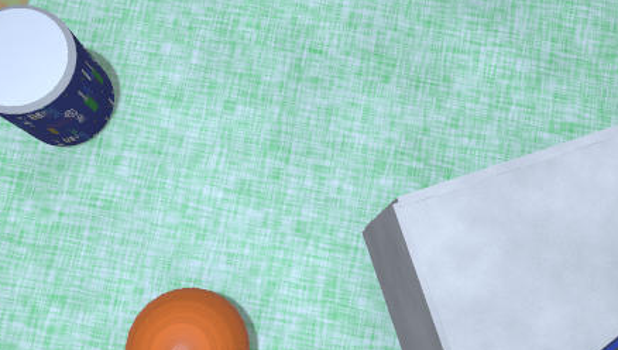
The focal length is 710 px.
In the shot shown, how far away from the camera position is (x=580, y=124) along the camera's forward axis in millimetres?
575

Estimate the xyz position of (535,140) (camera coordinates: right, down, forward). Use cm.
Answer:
(18.3, -2.8, 57.2)

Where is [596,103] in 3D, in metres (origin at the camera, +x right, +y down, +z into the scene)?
(0.236, -0.058, 0.578)

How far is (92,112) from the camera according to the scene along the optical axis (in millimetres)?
524

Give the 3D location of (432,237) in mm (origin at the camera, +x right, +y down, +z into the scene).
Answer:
(66, 34, 383)

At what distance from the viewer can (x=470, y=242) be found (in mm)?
383

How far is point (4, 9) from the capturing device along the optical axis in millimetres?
466

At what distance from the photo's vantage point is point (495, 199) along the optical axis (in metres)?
0.387

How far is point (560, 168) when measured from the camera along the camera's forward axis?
1.283 ft

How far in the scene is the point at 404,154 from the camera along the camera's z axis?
0.568 m

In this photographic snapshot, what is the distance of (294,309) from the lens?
0.546m

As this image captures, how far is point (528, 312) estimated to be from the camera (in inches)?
14.87
